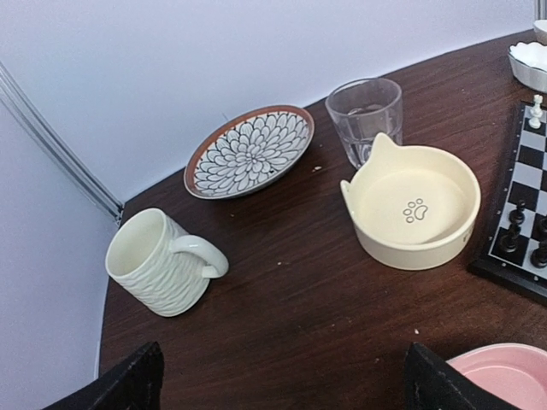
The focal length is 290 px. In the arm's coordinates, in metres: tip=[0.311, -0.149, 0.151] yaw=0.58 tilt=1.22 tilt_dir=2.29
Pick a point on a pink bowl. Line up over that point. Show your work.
Pink bowl: at (509, 371)
Going straight down, the gripper lands at: (347, 400)
Gap right in the image ≈ 0.125 m
Gap up in the image ≈ -0.009 m (measured in the arm's xy plane; from this camera angle, the point appears above the landing spot)
Image right, in the arm's axes = (cos(yaw), sin(yaw)) = (cos(0.58), sin(0.58)) = (0.836, 0.548)
Image up, in the arm's axes = (-sin(yaw), cos(yaw)) = (-0.548, 0.836)
Move = gap right × image right + gap up × image up = 0.125 × (0.836, 0.548) + (-0.009) × (-0.548, 0.836) = (0.109, 0.061) m
Goal = tip + move = (0.311, -0.149) + (0.109, 0.061) = (0.420, -0.088) m
Length of the move = √(0.109² + 0.061²) = 0.125 m
Already lined up (within 0.02 m)? 0.125 ≥ 0.02, so no
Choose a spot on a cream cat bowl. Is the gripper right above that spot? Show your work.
Cream cat bowl: at (413, 198)
Going straight down, the gripper lands at: (347, 400)
Gap right in the image ≈ 0.093 m
Gap up in the image ≈ 0.175 m
Image right, in the arm's axes = (cos(yaw), sin(yaw)) = (cos(0.58), sin(0.58)) = (0.836, 0.548)
Image up, in the arm's axes = (-sin(yaw), cos(yaw)) = (-0.548, 0.836)
Move = gap right × image right + gap up × image up = 0.093 × (0.836, 0.548) + 0.175 × (-0.548, 0.836) = (-0.018, 0.197) m
Goal = tip + move = (0.311, -0.149) + (-0.018, 0.197) = (0.293, 0.048) m
Length of the move = √((-0.018)² + 0.197²) = 0.198 m
Lined up (within 0.02 m)? 0.198 ≥ 0.02, so no
